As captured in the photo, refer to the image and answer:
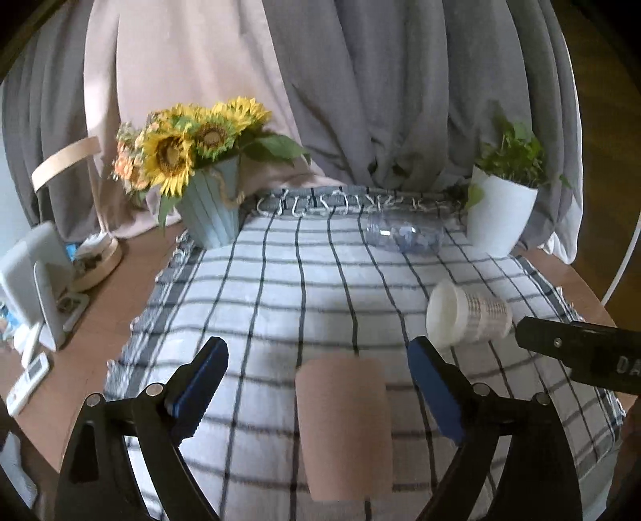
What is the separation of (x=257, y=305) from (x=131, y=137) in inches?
12.79

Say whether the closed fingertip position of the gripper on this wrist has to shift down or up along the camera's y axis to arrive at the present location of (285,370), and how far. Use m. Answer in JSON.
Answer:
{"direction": "down", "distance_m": 0.067}

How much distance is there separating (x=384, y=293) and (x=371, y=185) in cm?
29.8

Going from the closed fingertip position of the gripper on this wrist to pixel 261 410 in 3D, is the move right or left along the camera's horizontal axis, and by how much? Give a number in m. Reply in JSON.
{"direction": "left", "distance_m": 0.053}

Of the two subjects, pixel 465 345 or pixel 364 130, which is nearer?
pixel 465 345

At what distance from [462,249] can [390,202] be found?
0.625ft

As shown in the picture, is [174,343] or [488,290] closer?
[174,343]

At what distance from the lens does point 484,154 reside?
29.9cm

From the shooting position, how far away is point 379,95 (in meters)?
0.377

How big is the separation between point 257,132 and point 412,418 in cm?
50.8

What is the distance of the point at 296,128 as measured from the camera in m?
0.491

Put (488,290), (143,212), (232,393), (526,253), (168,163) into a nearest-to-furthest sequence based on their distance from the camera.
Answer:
(232,393)
(168,163)
(488,290)
(526,253)
(143,212)

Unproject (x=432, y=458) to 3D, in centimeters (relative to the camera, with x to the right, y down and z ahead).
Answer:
(10.1, 16.4, 15.1)

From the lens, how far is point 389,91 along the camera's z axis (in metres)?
0.374

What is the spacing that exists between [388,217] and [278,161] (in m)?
0.262

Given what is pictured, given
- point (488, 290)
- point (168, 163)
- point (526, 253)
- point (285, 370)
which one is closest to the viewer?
point (285, 370)

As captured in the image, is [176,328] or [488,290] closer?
[176,328]

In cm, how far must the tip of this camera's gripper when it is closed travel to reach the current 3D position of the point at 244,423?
13.9

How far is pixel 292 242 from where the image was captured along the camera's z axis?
43.5 cm

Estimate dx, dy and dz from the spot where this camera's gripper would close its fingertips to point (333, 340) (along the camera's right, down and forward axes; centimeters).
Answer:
(1.8, 4.1, 13.6)

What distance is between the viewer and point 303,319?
29.4cm

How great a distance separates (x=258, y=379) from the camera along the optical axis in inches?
9.00

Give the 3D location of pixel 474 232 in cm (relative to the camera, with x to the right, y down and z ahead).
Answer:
(30.8, -7.8, 40.7)

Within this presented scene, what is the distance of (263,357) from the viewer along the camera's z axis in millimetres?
249

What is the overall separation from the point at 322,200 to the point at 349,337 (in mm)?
327

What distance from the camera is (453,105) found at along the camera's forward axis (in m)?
0.391

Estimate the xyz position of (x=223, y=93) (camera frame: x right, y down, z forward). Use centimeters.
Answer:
(-19.1, -36.3, 37.6)
